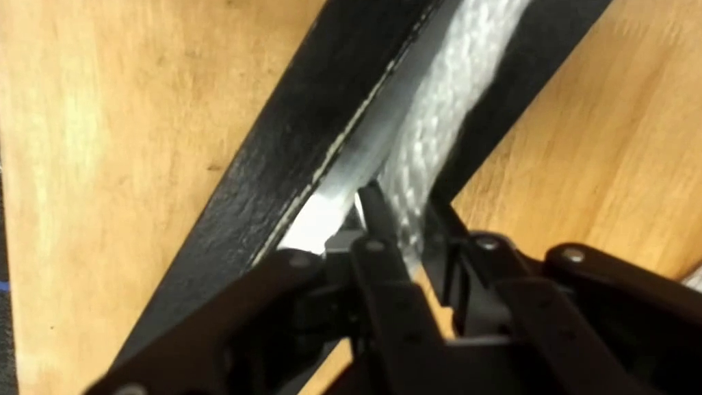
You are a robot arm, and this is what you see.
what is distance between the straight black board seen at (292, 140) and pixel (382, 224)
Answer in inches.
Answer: 2.3 inches
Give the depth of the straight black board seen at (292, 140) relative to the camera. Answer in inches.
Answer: 7.2 inches
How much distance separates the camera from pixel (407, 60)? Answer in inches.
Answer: 6.7 inches
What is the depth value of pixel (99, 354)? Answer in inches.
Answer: 10.0 inches
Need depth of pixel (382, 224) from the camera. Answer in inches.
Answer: 5.6 inches
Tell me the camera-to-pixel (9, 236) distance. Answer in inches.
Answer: 9.4 inches
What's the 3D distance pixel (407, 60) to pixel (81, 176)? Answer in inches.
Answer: 6.2 inches
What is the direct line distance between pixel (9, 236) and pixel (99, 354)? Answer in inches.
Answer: 2.9 inches
